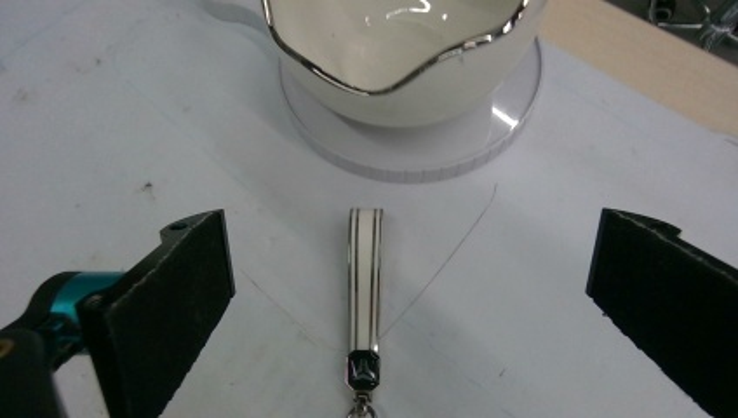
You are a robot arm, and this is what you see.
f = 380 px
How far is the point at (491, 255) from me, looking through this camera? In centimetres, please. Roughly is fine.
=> 21 centimetres.
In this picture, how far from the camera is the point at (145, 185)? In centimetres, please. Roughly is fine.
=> 23 centimetres.
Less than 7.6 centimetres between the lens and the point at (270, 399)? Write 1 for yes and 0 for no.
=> 0
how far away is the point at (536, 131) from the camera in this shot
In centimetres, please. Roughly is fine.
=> 23 centimetres.
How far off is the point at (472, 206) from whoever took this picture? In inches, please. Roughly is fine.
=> 9 inches.
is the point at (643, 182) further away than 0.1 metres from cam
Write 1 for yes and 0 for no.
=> 1
